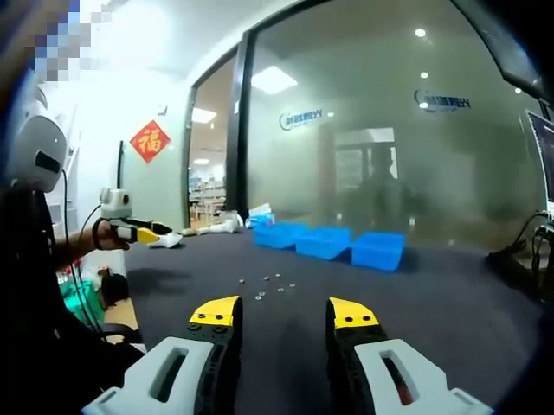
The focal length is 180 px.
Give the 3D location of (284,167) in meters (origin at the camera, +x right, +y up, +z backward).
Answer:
(-0.005, 0.224, -0.874)

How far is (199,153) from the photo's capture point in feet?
5.07

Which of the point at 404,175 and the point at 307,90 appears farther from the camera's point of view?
the point at 307,90

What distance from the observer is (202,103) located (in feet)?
4.87

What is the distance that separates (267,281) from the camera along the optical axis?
1.090 feet

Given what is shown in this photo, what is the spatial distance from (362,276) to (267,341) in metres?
0.24

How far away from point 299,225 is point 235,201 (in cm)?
53.4

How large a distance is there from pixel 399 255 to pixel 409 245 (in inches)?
9.89

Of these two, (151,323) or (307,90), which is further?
(307,90)

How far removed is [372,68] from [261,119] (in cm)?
65.5

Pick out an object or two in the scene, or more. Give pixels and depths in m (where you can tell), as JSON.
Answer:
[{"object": "frosted glass wall", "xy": [390, 139]}, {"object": "red ornament", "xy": [150, 141], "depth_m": 1.319}]

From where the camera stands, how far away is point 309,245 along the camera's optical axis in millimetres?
470

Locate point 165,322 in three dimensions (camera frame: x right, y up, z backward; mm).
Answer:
(-163, -148, -177)

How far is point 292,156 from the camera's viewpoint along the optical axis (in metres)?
0.84

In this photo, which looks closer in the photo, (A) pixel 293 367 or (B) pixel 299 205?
(A) pixel 293 367

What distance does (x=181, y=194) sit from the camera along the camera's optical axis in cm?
163.8

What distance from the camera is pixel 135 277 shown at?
0.28 metres

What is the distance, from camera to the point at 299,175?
0.82 m
